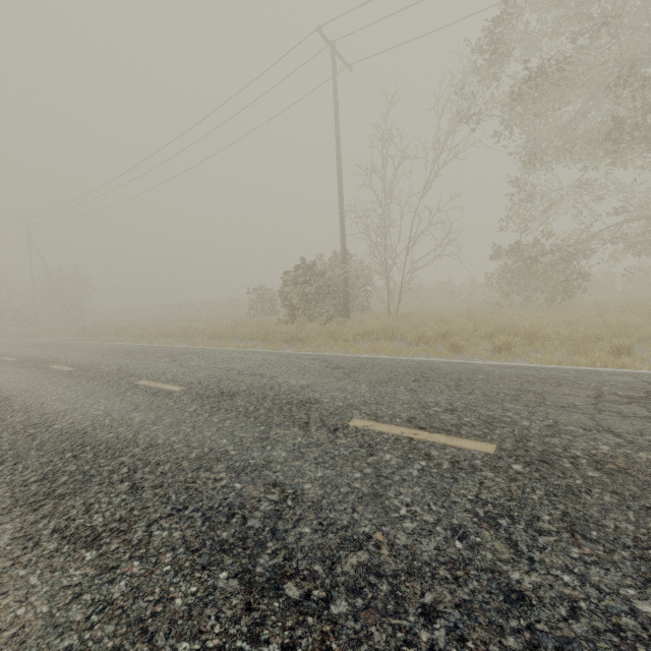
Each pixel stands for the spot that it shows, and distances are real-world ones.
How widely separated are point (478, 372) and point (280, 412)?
338 centimetres

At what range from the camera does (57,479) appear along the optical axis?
3.18 m

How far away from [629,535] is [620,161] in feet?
36.2

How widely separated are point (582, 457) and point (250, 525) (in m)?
2.70

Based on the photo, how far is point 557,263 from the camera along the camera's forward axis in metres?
11.6

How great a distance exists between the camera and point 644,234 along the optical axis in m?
11.7

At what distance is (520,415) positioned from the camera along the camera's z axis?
3578 mm

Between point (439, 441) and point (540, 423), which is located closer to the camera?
point (439, 441)

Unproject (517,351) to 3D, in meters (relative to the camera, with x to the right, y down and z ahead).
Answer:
(4.20, 0.57, 7.13)

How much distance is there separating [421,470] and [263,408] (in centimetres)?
241

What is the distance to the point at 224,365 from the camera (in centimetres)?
754

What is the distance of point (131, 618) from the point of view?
1721mm

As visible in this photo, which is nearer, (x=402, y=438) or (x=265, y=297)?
(x=402, y=438)

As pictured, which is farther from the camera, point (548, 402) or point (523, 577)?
point (548, 402)

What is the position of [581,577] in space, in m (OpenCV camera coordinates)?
(1.32, 1.30, 1.68)

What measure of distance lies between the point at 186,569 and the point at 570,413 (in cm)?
386

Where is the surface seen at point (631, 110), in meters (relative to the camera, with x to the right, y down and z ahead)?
(7.06, -4.97, 7.52)

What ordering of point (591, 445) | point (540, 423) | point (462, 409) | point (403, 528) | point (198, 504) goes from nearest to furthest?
point (403, 528) → point (198, 504) → point (591, 445) → point (540, 423) → point (462, 409)

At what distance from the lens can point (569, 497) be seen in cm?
224

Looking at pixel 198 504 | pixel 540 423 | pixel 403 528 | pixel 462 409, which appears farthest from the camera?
pixel 462 409

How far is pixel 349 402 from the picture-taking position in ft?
14.5

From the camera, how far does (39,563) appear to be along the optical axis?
2.17 meters
